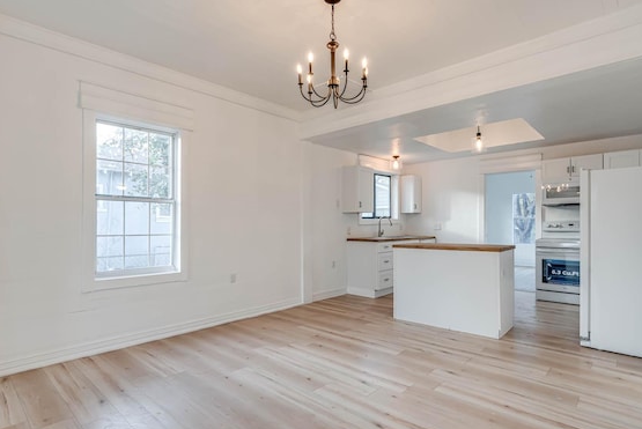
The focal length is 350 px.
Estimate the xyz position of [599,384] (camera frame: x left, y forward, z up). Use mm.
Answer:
(-2002, 2431, -1221)

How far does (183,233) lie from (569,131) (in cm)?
527

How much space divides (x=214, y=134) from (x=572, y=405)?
4.06 meters

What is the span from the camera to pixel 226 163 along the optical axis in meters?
4.25

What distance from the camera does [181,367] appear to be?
9.44ft

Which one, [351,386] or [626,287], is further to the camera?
[626,287]

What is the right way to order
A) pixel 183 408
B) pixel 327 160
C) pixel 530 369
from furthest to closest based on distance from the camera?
pixel 327 160 → pixel 530 369 → pixel 183 408

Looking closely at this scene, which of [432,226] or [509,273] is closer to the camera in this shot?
[509,273]

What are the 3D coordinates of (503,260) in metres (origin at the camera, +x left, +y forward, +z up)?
(-1.92, 3.63, -0.49)

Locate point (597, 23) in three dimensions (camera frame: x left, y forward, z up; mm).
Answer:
(-2097, 2658, 1445)

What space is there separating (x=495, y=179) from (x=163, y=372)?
9.80m

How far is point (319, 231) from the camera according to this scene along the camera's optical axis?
5509 millimetres

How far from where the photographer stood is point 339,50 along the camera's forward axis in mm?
3207

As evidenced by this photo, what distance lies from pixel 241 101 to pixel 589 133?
4930 mm

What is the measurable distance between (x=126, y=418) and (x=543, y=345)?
11.5 ft

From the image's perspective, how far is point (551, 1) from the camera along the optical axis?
97.1 inches

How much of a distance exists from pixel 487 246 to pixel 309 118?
113 inches

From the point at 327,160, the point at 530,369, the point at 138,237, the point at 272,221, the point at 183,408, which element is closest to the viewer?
the point at 183,408

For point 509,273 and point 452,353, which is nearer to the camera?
point 452,353

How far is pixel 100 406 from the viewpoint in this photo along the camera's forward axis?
7.39 feet

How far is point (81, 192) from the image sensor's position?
3.19 m

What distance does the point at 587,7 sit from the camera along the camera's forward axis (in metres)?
2.52

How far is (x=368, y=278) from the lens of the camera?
18.7ft
